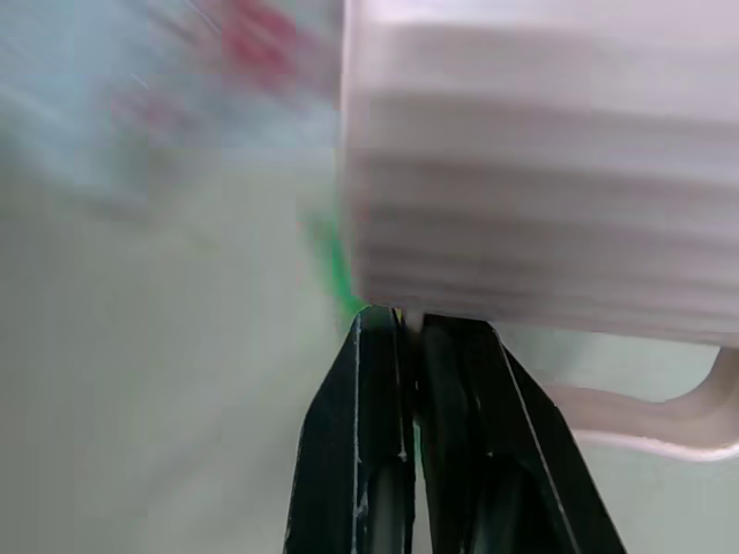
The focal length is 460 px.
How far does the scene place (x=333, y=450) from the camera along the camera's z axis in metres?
0.060

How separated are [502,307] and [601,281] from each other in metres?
0.013

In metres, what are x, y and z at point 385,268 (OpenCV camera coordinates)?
(0.003, -0.001, 0.064)

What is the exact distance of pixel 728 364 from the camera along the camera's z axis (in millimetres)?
87

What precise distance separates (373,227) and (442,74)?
2.2 cm

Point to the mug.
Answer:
(543, 173)

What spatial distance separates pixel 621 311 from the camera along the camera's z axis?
2.46 inches

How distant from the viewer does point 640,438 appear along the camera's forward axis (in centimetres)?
8.5

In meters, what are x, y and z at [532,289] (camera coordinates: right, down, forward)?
(0.023, 0.002, 0.062)

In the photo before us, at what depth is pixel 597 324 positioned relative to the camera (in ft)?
0.218

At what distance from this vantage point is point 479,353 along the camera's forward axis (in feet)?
0.220

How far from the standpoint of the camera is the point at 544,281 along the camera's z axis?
0.061 meters

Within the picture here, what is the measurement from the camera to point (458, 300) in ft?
0.216

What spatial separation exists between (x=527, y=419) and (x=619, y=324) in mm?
20

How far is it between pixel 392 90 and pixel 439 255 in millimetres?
23
